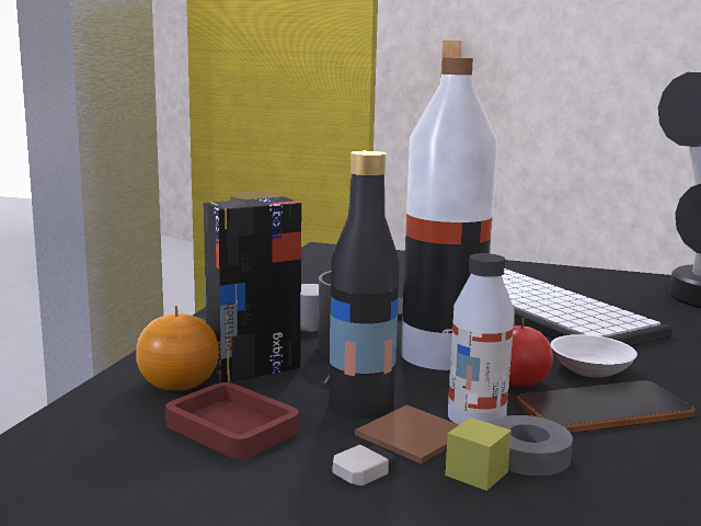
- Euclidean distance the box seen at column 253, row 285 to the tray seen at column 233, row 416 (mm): 133
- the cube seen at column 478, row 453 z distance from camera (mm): 591
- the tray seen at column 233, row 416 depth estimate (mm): 696
